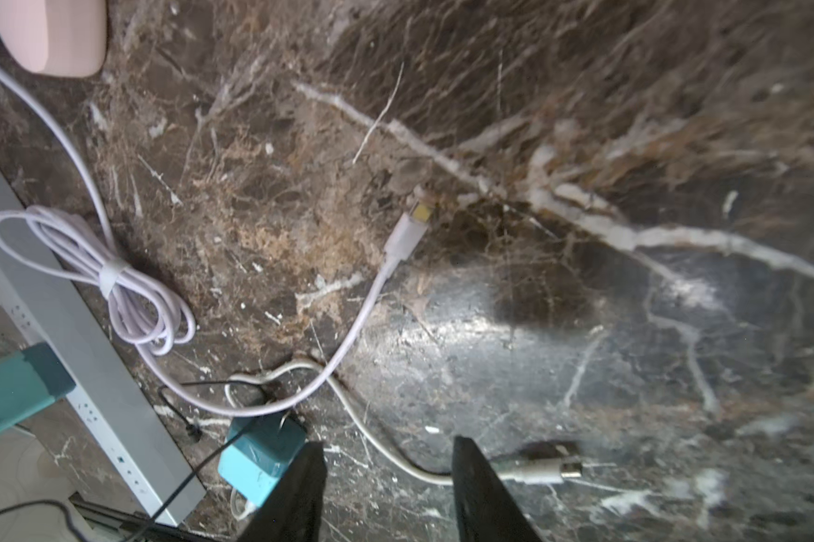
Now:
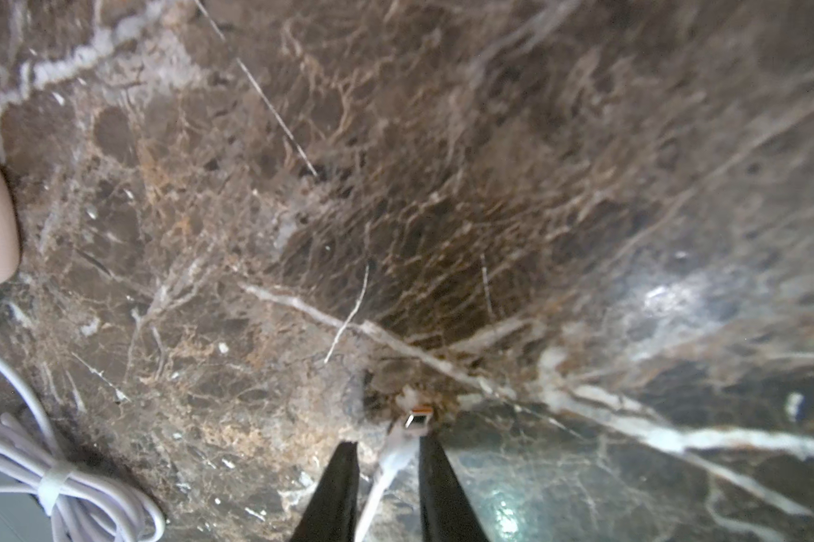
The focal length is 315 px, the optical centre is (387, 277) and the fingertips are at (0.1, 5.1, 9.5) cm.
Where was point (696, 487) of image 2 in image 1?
[637, 285]
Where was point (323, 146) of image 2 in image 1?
out of view
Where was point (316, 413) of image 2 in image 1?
[338, 214]
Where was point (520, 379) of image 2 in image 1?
[512, 178]
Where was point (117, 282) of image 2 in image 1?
[187, 81]
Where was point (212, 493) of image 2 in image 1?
[239, 297]
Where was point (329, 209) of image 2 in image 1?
[379, 4]
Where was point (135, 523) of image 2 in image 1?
[174, 315]
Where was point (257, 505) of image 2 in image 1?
[275, 309]
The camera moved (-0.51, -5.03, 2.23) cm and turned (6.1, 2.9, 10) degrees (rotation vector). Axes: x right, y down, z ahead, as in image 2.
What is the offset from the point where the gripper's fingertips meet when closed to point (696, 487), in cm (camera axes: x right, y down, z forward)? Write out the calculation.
Match in image 1: (637, 285)
Lens distortion: small
With the camera's turn undone = (637, 285) rotated by (-6.1, -2.9, -10) degrees = (613, 277)
Parallax in y = 277 - 487 = -210 px
Pixels from centre = 277 - 277 = 0 px
Depth = (focal length × move down - pixels from centre × move ahead) / parallax = (315 × (-5.03) - 0 × 2.23) / (-210) = (-1584.45 - 0) / (-210) = -1584.45 / (-210) = 7.5 cm
Right of the camera ≈ 7.4 cm
Down from the camera ≈ 4.7 cm
Offset = (right, down, depth) - fingertips = (7.4, 4.7, 7.5) - (0.1, 5.1, 9.5) = (7.3, -0.4, -2.0) cm
Would the fingertips close on that exact spot? no
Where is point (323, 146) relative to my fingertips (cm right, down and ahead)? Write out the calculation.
Match in image 1: out of view, so can't triangulate
Depth ≈ 7.9 cm
Right of the camera ≈ -1.6 cm
Down from the camera ≈ -3.1 cm
Offset = (right, down, depth) - fingertips = (-1.6, -3.1, 7.9) - (0.1, 5.1, 9.5) = (-1.7, -8.2, -1.6) cm
Would the fingertips close on that exact spot? no
